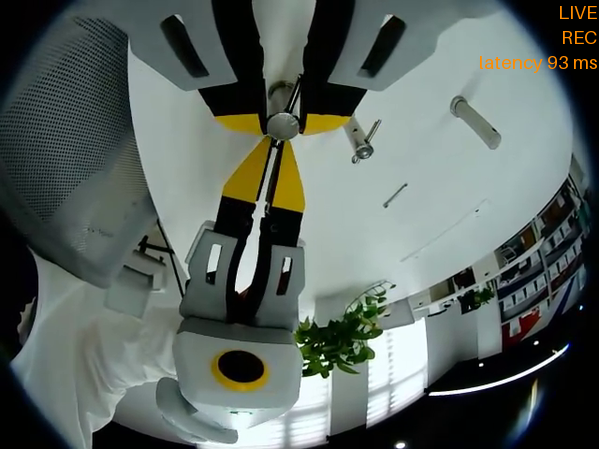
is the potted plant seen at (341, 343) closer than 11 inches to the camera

No

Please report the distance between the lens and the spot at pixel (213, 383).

2.4 inches

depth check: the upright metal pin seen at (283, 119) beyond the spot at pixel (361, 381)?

No

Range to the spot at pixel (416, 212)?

11.2 inches

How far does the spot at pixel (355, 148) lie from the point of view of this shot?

4.8 inches

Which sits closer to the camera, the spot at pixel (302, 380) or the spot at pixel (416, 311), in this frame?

The spot at pixel (302, 380)

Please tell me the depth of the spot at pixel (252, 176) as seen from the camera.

4.5 inches

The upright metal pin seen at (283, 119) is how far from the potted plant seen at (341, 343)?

30.5 inches

